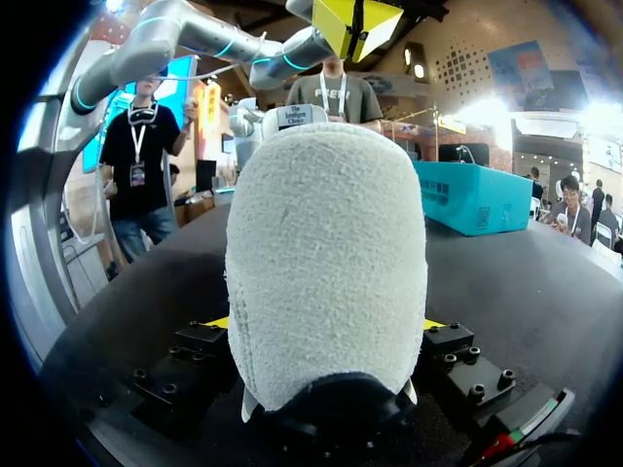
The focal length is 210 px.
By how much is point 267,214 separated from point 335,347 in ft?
0.12

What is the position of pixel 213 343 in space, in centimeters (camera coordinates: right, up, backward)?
(-4.3, -4.0, -6.2)

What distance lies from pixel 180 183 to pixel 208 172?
2.13 metres

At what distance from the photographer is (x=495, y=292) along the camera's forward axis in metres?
0.17

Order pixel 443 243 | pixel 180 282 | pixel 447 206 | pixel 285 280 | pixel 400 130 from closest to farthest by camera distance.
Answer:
pixel 285 280 → pixel 180 282 → pixel 443 243 → pixel 447 206 → pixel 400 130

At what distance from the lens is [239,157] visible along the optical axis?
68.19 inches

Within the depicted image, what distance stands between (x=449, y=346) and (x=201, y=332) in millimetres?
101

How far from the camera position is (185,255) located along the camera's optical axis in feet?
0.94

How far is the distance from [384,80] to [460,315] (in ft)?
21.68

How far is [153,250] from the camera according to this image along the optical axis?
0.30 metres

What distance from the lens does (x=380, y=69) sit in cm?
433.0

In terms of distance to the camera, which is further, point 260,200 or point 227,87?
point 227,87

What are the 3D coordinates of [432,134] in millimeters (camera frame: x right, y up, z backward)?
(3168, 3099, -4892)

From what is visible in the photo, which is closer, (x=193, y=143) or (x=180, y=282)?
(x=180, y=282)

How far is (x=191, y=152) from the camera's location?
11.001 feet

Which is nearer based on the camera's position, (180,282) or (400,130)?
(180,282)

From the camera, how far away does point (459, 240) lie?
31.7 centimetres

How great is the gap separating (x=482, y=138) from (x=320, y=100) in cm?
554.9

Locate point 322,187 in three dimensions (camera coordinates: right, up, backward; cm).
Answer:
(-0.1, 1.2, -4.6)

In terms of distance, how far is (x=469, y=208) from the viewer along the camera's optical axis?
0.32 m

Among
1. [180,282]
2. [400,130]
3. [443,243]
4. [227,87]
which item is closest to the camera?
[180,282]

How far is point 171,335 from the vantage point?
0.13 metres

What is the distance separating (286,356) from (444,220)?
0.46 metres
